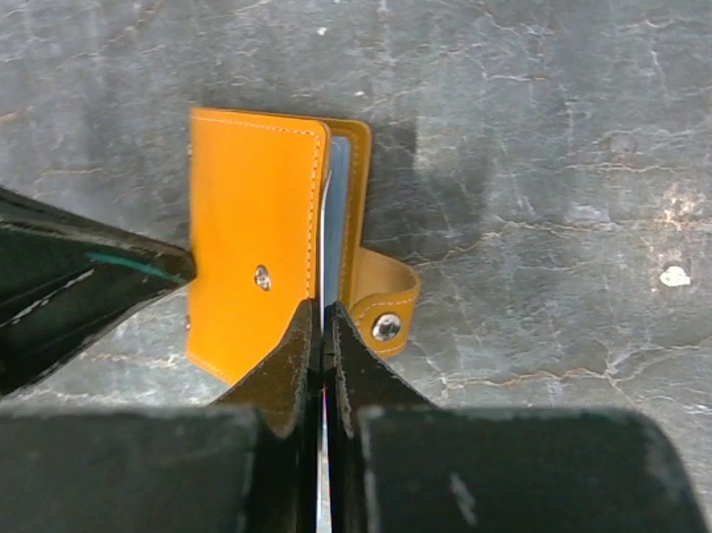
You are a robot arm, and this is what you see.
Tell me how far it is between the point at 93,438 and the point at 400,197. Answer in cm. Answer in JSON. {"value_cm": 15.4}
Compare the depth of the point at 300,232 and the point at 93,438. Which is farther? Answer in JSON. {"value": "point at 300,232"}
From where the camera is, is the point at 299,253 the more distant one compared to the point at 456,366? Answer in JSON. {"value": false}
Pick the farther one: the point at 596,38 or the point at 155,52. Answer in JSON. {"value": "point at 155,52"}
If you stretched a string from the point at 299,253 straight to the point at 300,232, how long would it be? Answer in cm. Answer in JSON. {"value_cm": 0.7}
Give me the depth of the point at 400,197. Answer in cm. Answer in JSON. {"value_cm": 17.9}
